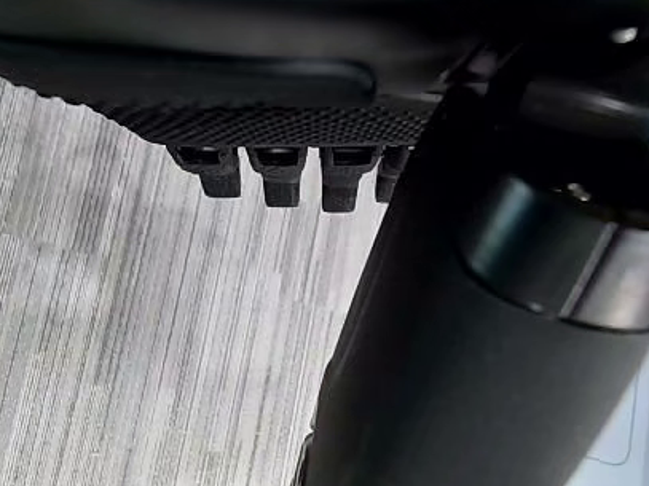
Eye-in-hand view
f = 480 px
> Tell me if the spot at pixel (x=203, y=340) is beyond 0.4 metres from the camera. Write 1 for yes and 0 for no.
1
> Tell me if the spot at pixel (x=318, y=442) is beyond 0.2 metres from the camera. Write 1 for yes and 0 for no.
0
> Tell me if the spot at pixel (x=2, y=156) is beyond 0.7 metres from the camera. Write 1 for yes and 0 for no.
0
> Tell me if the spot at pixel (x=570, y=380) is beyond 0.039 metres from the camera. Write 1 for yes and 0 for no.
1
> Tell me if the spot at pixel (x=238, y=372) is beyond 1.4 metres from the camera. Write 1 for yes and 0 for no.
0
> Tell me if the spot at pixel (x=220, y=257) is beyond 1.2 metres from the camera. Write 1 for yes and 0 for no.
0
